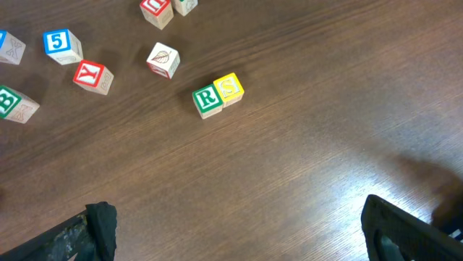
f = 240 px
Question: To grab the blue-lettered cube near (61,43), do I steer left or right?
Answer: left

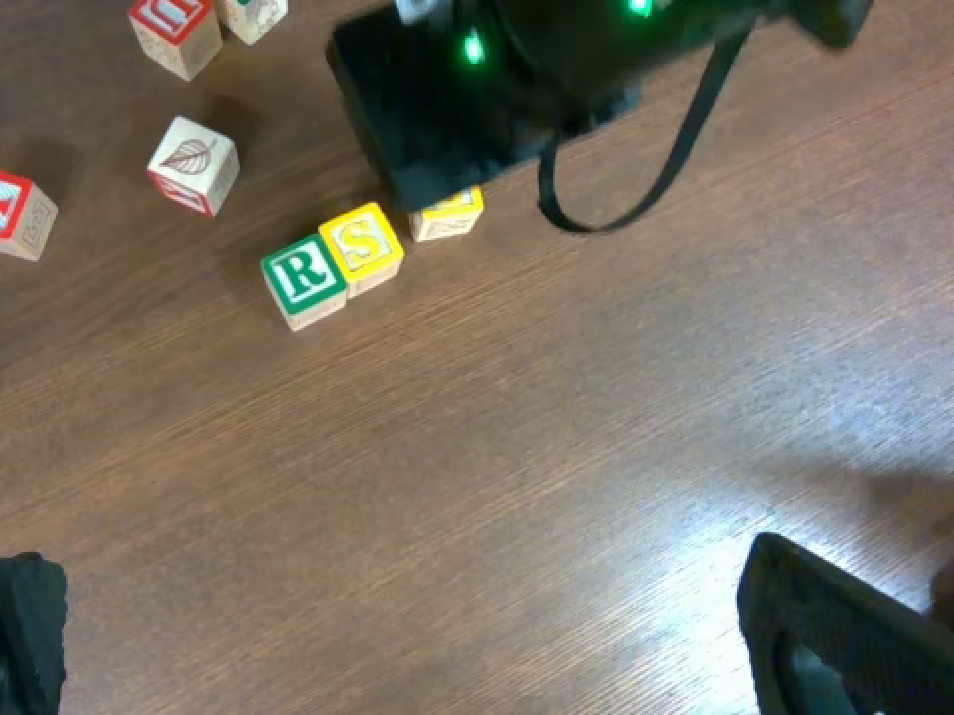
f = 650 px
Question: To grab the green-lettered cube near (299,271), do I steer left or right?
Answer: left

